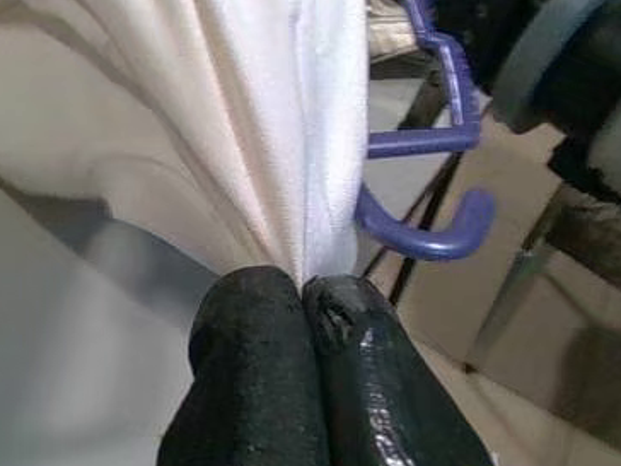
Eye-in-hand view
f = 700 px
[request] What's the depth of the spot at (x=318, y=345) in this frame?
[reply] 76 mm
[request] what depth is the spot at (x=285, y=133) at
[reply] 113 mm
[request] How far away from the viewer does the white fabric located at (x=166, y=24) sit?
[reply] 133 mm
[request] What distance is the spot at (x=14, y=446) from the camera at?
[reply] 212 mm
